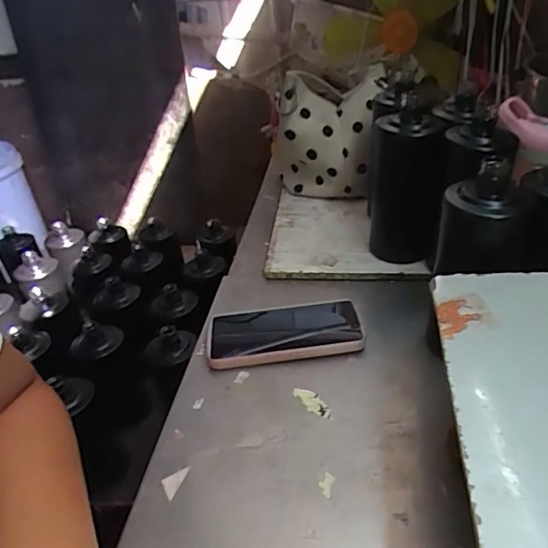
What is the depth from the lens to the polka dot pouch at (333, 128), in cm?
73.9
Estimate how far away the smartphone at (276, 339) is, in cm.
53.2
